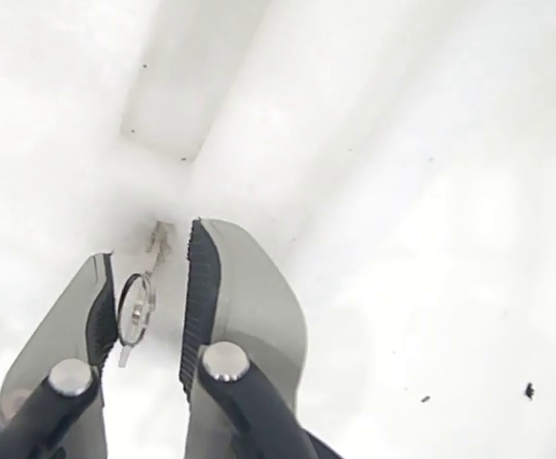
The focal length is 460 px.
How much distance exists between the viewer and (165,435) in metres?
0.197

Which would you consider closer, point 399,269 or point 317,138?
point 317,138

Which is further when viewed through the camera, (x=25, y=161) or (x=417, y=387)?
(x=417, y=387)

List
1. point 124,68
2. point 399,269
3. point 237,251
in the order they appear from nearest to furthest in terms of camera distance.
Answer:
point 237,251, point 124,68, point 399,269

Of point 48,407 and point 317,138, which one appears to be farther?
point 317,138

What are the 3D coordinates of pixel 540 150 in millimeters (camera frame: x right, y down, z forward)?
(88, -27, 176)

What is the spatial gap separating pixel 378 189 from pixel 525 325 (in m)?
0.092

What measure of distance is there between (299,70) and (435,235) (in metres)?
0.084

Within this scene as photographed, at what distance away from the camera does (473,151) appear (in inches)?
6.75

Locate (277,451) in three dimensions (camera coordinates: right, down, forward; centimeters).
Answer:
(0.0, 3.5, 7.2)

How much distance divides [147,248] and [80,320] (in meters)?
0.073

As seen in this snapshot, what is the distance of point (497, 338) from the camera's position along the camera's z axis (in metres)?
0.202

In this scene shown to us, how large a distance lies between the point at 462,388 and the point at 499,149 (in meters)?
0.101

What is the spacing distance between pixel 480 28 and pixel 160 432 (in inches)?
7.48

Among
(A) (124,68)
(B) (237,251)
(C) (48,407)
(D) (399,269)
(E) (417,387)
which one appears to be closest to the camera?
(C) (48,407)

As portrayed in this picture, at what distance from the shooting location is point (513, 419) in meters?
0.218

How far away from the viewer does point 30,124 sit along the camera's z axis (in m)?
0.142

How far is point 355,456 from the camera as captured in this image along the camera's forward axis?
21.5cm

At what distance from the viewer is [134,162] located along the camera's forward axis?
0.495 feet

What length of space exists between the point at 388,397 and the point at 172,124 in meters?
0.147

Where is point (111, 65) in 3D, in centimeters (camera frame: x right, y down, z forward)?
(-4.9, -4.9, 13.1)

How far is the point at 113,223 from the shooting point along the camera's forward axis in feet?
0.530

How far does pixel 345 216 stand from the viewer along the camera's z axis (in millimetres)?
168
